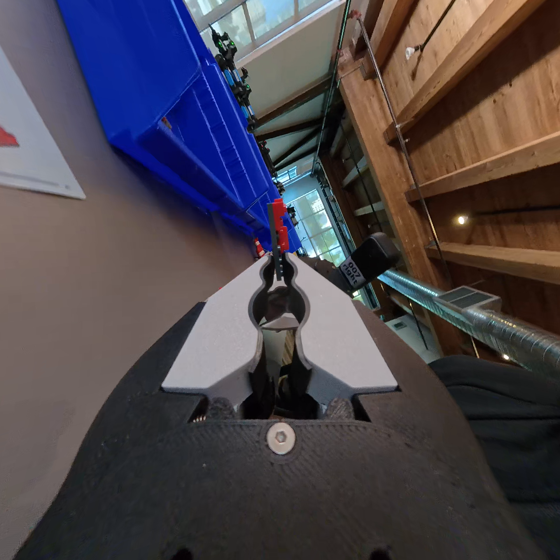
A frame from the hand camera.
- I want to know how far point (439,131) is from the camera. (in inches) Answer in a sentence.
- The camera sees point (439,131) at a depth of 139.9 inches.
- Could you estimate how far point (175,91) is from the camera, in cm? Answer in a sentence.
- From the lens, point (175,91) is about 18.0 centimetres away.
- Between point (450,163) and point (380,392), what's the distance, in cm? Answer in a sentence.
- Going straight from point (450,163) to point (380,392) covers 476.7 centimetres.
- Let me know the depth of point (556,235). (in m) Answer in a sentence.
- The distance between the lens and point (556,235) is 2.557 metres.
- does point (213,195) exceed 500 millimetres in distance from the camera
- No
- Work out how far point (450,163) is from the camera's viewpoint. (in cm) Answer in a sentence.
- The range from the camera to point (450,163) is 361.5 centimetres.
